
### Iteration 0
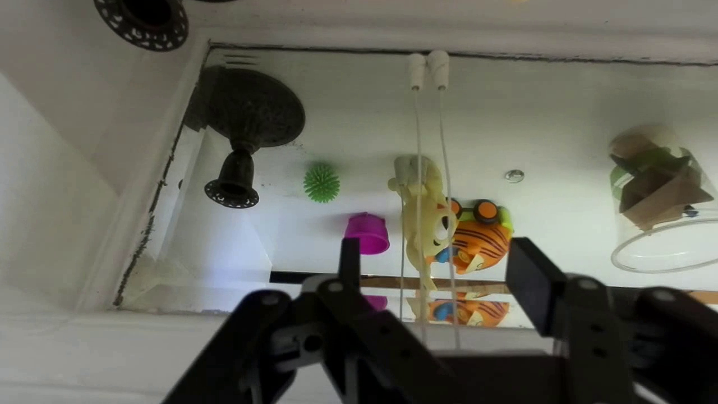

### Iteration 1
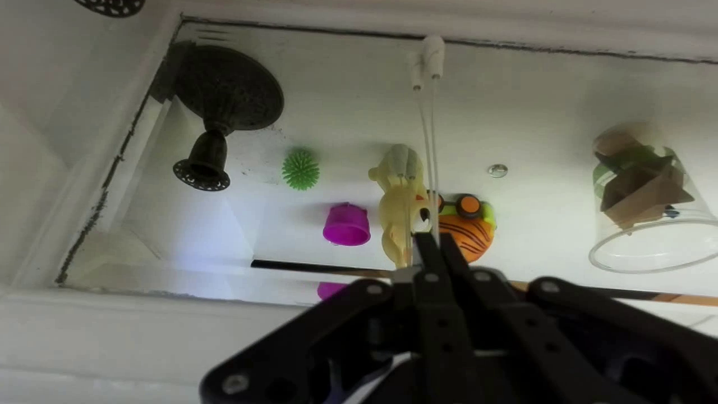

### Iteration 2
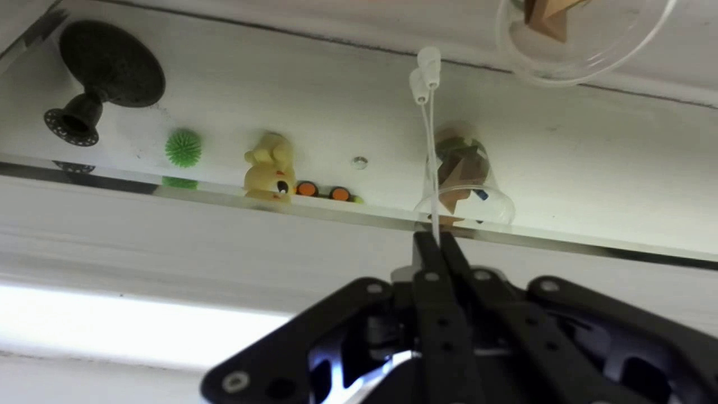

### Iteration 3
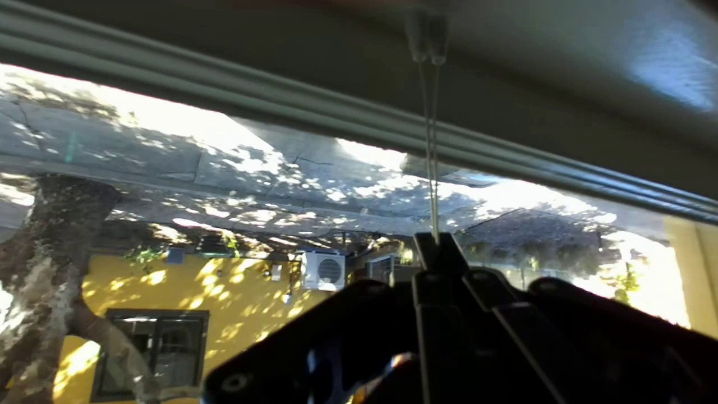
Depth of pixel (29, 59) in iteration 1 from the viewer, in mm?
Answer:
The camera is separated from pixel (29, 59) in iteration 1 by 206 mm.
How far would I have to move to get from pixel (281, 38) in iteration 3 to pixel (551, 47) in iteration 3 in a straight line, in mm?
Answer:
Measured in 3D, the distance from pixel (281, 38) in iteration 3 to pixel (551, 47) in iteration 3 is 151 mm.
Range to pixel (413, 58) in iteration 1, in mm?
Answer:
Pixel (413, 58) in iteration 1 sits 301 mm from the camera.
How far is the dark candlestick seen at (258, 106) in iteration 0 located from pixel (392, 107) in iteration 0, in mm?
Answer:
From the dark candlestick seen at (258, 106) in iteration 0 to pixel (392, 107) in iteration 0 it is 111 mm.
